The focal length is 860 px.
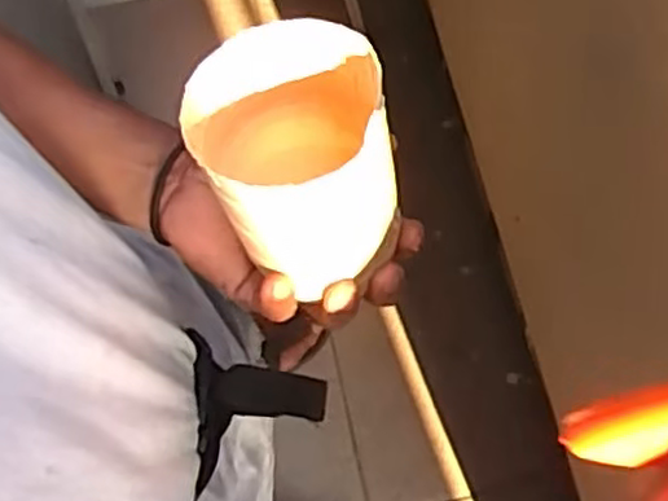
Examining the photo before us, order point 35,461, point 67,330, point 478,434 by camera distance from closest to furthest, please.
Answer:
point 35,461 → point 67,330 → point 478,434

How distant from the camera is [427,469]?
140.6cm

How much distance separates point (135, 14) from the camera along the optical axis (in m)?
1.523

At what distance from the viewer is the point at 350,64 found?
39.1 centimetres

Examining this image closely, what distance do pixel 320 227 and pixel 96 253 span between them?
11.0cm

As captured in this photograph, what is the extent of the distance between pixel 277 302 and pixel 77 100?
0.526 feet

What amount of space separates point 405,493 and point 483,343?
0.917 feet

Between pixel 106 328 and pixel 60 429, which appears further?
pixel 106 328

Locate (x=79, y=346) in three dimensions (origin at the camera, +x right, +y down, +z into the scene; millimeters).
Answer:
(-107, 40, 379)

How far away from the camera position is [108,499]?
369mm

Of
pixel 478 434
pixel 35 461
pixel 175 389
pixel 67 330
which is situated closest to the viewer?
pixel 35 461

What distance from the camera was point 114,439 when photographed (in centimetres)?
38.7

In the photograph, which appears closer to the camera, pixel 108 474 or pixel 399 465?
pixel 108 474

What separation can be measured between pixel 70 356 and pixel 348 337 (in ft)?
3.811

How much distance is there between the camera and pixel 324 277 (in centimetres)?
43.6

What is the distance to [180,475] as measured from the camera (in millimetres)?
443

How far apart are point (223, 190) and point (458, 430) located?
113.3 cm

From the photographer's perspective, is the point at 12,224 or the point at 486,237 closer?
the point at 12,224

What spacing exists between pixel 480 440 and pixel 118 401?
1.089 metres

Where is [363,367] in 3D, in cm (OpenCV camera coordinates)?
(5.2, 20.1, 149.4)

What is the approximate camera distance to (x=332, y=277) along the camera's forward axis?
1.431 feet

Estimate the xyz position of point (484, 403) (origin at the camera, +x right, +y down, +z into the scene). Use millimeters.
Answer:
(252, 256, 1427)

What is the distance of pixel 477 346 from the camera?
146.9cm
